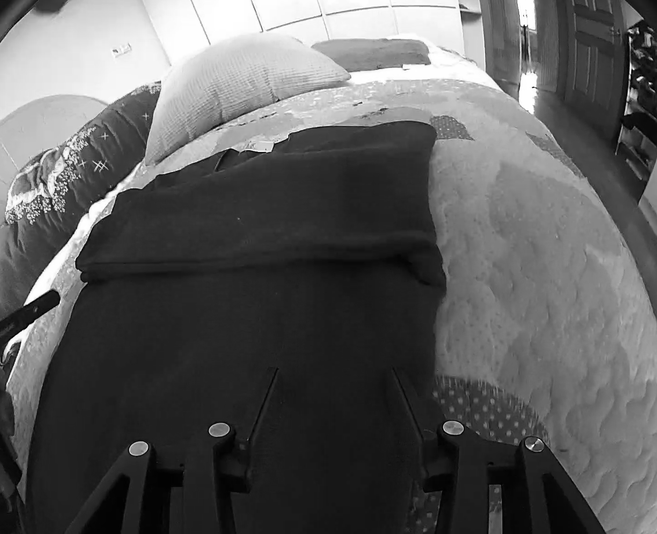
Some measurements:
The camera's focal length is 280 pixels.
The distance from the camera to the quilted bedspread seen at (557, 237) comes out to 143 mm.
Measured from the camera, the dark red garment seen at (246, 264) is 177 mm away.
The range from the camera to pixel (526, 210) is 164 mm.
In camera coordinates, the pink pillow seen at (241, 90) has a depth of 427 mm.
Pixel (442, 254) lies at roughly 158 mm from the camera.
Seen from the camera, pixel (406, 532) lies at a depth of 72 mm.
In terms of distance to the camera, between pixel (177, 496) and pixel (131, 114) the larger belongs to pixel (131, 114).
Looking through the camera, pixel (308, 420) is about 110 mm away.
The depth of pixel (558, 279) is 126 mm.
